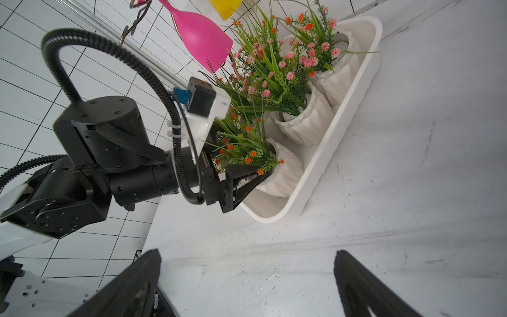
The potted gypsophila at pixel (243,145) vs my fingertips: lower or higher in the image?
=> higher
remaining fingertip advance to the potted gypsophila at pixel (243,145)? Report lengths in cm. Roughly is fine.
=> about 19 cm
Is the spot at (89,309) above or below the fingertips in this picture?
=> below
